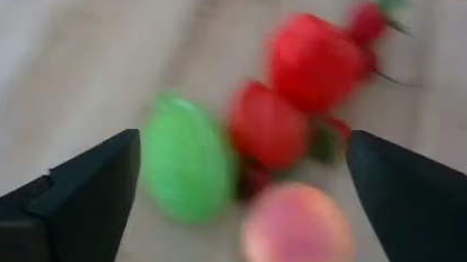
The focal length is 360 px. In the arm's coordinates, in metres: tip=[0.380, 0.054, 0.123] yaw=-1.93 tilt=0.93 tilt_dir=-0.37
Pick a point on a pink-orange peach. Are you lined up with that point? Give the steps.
Pink-orange peach: at (299, 243)
Spot straight below the gripper: (227, 227)
Offset right in the image ≈ 0.030 m
Offset up in the image ≈ -0.015 m
Image right, in the arm's axes = (cos(yaw), sin(yaw)) = (cos(-1.93), sin(-1.93)) = (-0.352, -0.936)
Image up, in the arm's axes = (-sin(yaw), cos(yaw)) = (0.936, -0.352)
Move = offset right × image right + offset up × image up = 0.030 × (-0.352, -0.936) + (-0.015) × (0.936, -0.352) = (-0.025, -0.023) m
Target = tip + move = (0.380, 0.054) + (-0.025, -0.023) = (0.355, 0.031) m
Length of the move = √((-0.025)² + (-0.023)²) = 0.034 m
Lined up (within 0.02 m)? 0.034 ≥ 0.02, so no
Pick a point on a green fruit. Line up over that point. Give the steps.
Green fruit: at (188, 173)
Spot straight below the gripper: (227, 227)
Offset right in the image ≈ -0.021 m
Offset up in the image ≈ 0.018 m
Image right, in the arm's axes = (cos(yaw), sin(yaw)) = (cos(-1.93), sin(-1.93)) = (-0.352, -0.936)
Image up, in the arm's axes = (-sin(yaw), cos(yaw)) = (0.936, -0.352)
Move = offset right × image right + offset up × image up = -0.021 × (-0.352, -0.936) + 0.018 × (0.936, -0.352) = (0.024, 0.013) m
Target = tip + move = (0.380, 0.054) + (0.024, 0.013) = (0.404, 0.067) m
Length of the move = √(0.024² + 0.013²) = 0.027 m
Lined up before the move (within 0.02 m)? 0.027 ≥ 0.02, so no
